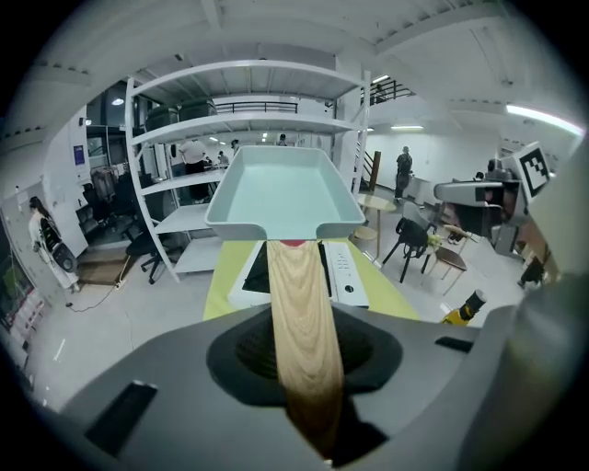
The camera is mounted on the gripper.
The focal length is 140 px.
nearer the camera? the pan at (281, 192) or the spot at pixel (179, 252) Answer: the pan at (281, 192)
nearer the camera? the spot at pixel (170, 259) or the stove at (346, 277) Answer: the stove at (346, 277)
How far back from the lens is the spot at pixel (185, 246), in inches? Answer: Somewhere near 66.5 inches.
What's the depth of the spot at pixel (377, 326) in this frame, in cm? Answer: It's 6.7 centimeters away.
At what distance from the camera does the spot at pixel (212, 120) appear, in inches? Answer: 27.3 inches or so.
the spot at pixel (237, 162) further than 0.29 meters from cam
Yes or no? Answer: no
